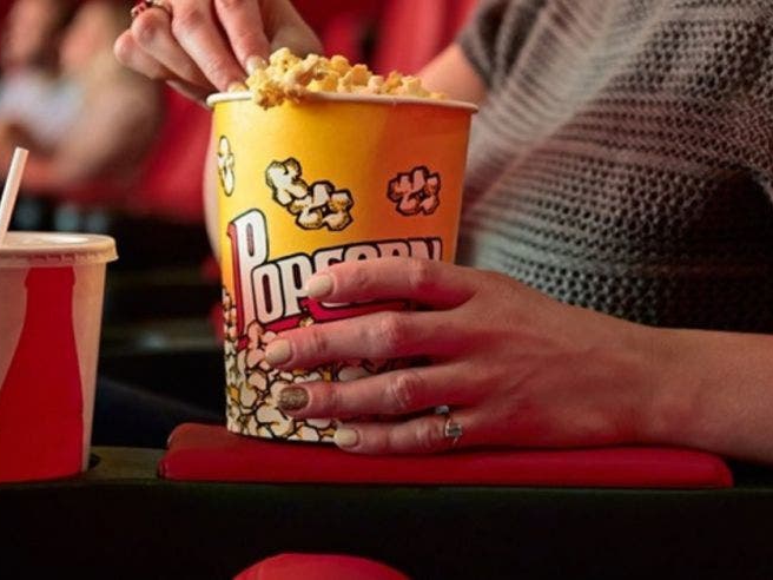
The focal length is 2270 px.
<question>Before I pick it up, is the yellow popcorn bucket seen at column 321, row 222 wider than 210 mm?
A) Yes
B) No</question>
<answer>B</answer>
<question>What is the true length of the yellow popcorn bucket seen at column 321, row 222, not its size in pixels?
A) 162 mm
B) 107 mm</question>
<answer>A</answer>
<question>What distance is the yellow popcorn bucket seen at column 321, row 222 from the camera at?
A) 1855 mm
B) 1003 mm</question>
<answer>B</answer>
